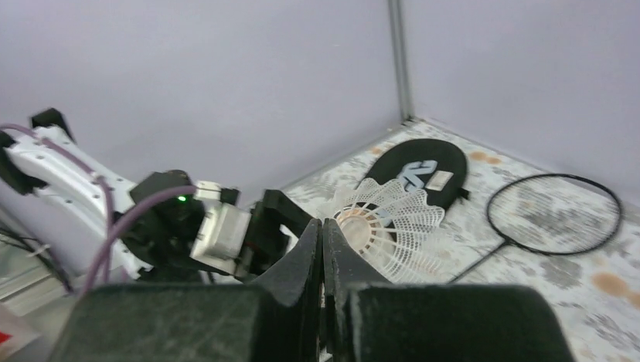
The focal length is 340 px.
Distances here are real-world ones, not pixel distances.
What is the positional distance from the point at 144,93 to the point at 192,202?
0.49 meters

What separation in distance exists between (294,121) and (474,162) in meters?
0.47

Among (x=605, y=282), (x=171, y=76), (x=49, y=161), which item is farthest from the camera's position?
(x=171, y=76)

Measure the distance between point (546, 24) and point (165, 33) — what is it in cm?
72.7

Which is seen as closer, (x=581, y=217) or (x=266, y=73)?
(x=581, y=217)

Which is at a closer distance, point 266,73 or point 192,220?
point 192,220

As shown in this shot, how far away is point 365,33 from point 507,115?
416 mm

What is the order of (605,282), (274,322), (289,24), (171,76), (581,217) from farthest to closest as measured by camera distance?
(289,24) → (171,76) → (581,217) → (605,282) → (274,322)

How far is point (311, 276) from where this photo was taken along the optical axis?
0.275 feet

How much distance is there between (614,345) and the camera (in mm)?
420

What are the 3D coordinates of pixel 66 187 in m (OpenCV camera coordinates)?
(-0.323, 0.008, 0.426)

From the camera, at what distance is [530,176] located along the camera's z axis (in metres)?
0.69

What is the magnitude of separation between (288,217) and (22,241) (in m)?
0.70

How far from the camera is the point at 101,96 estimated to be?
0.69 meters

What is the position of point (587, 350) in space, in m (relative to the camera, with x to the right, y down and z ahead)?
(0.349, 0.222, 0.422)

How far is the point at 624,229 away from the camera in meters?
0.55

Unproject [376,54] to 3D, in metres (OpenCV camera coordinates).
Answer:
(0.157, -0.355, 0.936)

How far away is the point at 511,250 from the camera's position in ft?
1.87

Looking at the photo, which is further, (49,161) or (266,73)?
(266,73)

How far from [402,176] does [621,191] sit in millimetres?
410

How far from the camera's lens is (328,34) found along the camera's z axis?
2.782ft

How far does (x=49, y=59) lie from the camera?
624mm

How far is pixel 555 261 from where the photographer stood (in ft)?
1.75
